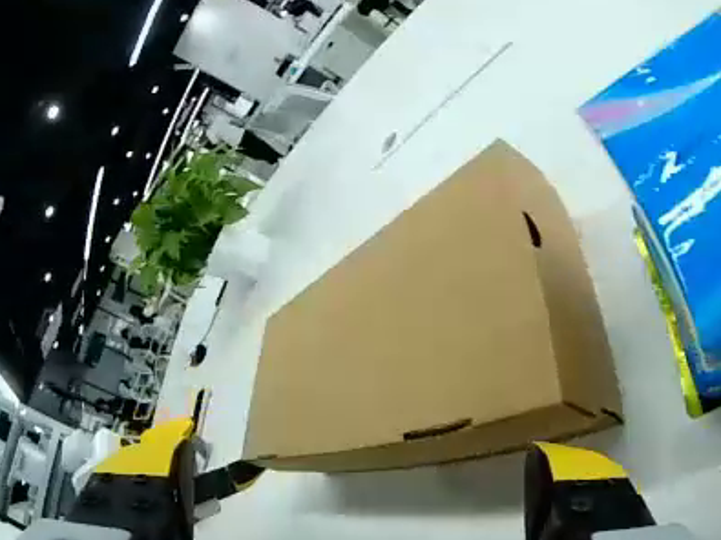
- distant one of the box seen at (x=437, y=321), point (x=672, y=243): the box seen at (x=437, y=321)
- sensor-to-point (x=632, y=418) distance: 0.157m
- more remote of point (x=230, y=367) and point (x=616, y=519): point (x=230, y=367)
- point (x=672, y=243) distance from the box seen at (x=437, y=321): 0.122m
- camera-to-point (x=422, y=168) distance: 0.467m
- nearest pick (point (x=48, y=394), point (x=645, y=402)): point (x=645, y=402)
